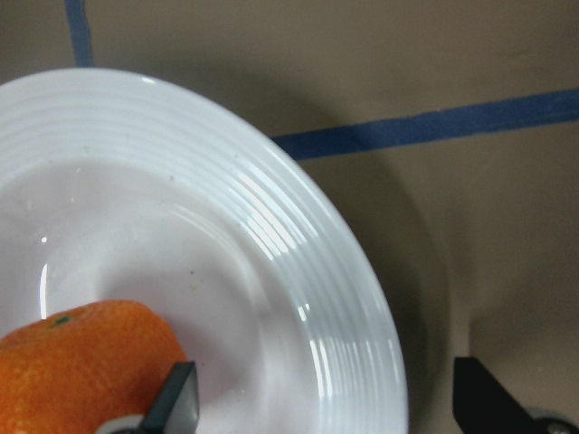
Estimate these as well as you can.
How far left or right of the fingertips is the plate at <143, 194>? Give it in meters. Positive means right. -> -0.066
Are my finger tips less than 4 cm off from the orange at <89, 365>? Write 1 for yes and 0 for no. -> 0
